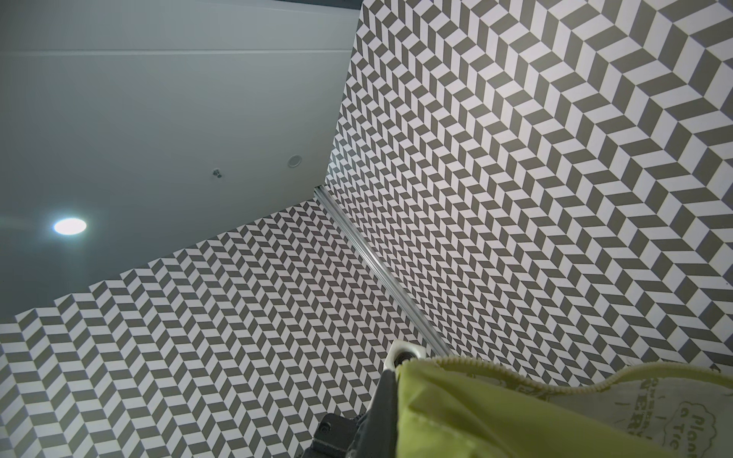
the point at <387, 319> depth from viewpoint = 32 inches
the point at <411, 216> camera distance = 27 inches
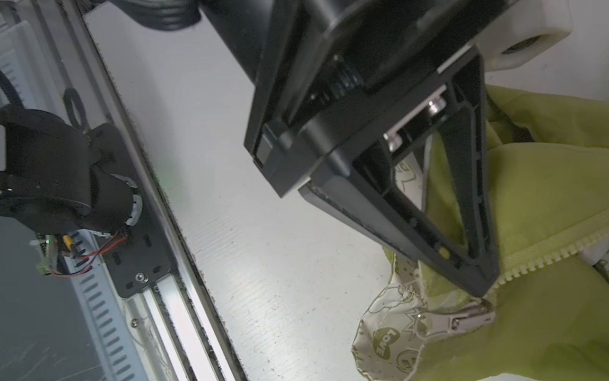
the point at <136, 126> depth from viewpoint = 20 inches
the point at <259, 314> camera distance = 15 inches
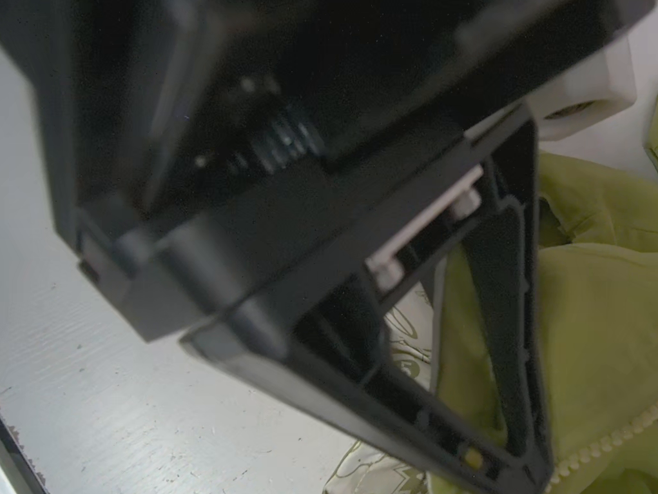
the point at <441, 179> depth from viewpoint = 3 inches
the point at <228, 464> camera distance = 13 inches
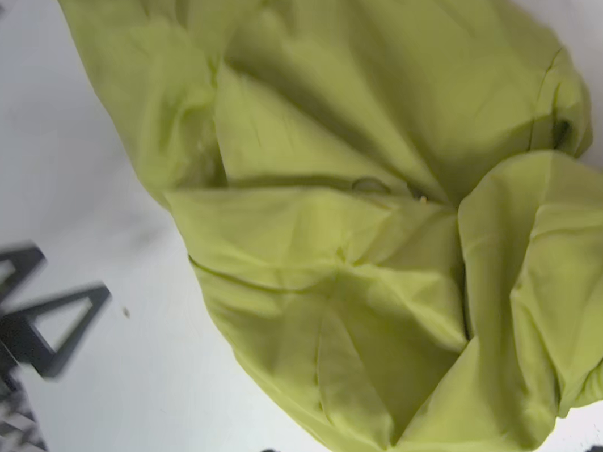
the point at <363, 257> depth from viewpoint = 9 inches
the point at <141, 365> camera distance = 22 inches
